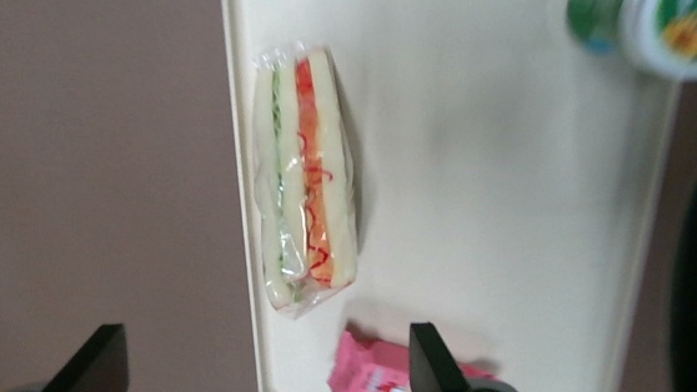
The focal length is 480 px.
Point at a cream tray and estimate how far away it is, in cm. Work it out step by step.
Position in the image: (461, 112)
Endpoints: (239, 176), (668, 143)
Apparent span = √((668 - 239)² + (176 - 143)²) = 430 px
Actual span ≈ 27.1 cm
Distance from the camera = focal length · actual span / apparent span = 480 · 27.1 / 430 = 30.3 cm
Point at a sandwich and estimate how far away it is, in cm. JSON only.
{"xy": [305, 181], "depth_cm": 28.5}
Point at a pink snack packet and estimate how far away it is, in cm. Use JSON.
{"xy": [377, 385], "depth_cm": 34.3}
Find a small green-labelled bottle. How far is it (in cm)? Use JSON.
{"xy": [647, 6], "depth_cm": 20.0}
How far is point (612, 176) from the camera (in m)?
0.304
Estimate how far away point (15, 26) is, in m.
0.316
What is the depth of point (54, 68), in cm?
32.3
